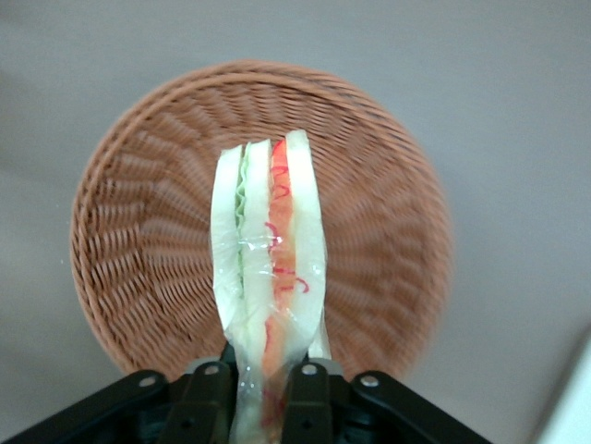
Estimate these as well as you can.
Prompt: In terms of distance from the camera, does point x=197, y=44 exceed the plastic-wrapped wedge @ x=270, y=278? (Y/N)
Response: Y

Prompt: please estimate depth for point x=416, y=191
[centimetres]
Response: 26.1 cm

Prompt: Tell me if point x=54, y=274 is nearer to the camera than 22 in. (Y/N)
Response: Y

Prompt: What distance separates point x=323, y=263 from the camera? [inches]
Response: 5.5 in

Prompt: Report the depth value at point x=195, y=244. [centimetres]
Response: 31.8 cm

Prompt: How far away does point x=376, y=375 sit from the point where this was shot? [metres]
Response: 0.111 m

